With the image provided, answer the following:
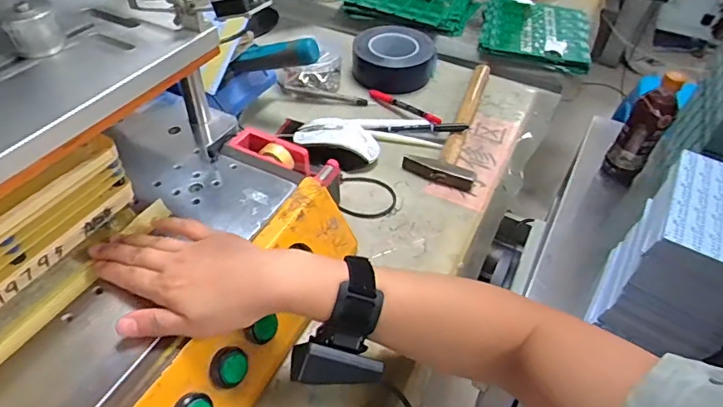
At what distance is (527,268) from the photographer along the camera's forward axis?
28.15 inches

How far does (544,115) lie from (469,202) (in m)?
0.254

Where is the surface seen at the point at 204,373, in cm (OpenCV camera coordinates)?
(-12.4, 13.4, 38.2)

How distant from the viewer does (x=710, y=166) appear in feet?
1.812

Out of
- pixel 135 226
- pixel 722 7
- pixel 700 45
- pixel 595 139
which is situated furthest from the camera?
pixel 700 45

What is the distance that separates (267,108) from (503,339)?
1.708 ft

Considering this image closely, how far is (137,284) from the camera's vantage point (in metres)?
0.379

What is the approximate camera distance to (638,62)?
2323 mm

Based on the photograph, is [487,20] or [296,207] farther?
[487,20]

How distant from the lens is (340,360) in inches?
14.65

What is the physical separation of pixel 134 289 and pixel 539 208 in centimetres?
139.0

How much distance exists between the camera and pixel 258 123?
754 millimetres

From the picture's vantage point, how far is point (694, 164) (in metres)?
0.556

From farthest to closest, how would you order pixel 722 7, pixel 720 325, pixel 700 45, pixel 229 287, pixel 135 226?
pixel 700 45 → pixel 722 7 → pixel 720 325 → pixel 135 226 → pixel 229 287

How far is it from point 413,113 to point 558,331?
16.55 inches

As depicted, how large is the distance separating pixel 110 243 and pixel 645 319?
0.553 metres

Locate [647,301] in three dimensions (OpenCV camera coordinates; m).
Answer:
(0.311, 0.106, 0.524)

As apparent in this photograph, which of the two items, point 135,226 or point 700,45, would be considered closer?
point 135,226

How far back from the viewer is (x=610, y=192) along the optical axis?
0.801 m

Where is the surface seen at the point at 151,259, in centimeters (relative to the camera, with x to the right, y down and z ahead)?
(-17.0, 4.6, 39.3)

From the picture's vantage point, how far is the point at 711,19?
71.57 inches

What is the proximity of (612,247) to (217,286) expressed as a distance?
0.607 m
